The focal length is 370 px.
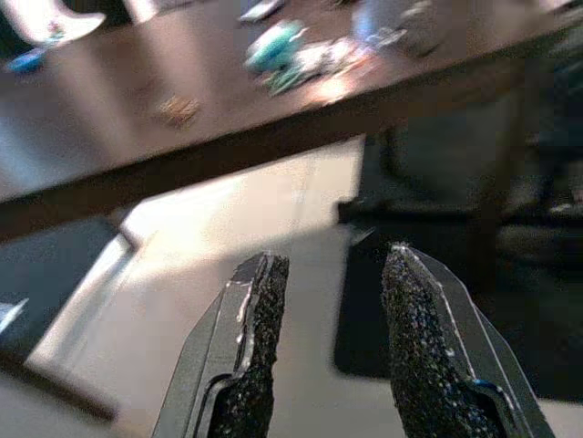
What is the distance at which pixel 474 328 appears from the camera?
0.233ft

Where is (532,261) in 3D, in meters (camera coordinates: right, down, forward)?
(0.595, 0.108, 0.920)

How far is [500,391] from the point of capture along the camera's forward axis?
6.1 centimetres

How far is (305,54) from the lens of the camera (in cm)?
48.2

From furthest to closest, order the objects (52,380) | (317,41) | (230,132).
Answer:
1. (52,380)
2. (317,41)
3. (230,132)

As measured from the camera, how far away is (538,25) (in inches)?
16.56

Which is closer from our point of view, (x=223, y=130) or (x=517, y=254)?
(x=223, y=130)

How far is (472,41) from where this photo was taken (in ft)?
1.406

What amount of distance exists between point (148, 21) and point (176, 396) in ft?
3.462

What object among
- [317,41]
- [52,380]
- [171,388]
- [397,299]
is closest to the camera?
[171,388]

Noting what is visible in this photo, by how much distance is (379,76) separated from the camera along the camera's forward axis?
1.356 ft

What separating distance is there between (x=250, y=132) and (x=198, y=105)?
9.3cm

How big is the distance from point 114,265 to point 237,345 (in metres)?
1.274

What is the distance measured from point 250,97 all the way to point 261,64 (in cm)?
8.1

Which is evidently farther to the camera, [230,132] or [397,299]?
[230,132]

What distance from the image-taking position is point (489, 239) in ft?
2.630

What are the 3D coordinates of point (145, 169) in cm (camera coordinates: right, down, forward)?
(-16.4, -5.4, 41.5)

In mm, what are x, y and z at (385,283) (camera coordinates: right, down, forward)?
(27, 19, 107)

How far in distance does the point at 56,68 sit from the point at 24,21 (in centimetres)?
18.6

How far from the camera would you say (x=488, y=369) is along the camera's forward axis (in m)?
0.064

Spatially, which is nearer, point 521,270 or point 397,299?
point 397,299

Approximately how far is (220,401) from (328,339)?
2.756 feet

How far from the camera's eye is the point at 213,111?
0.432 m
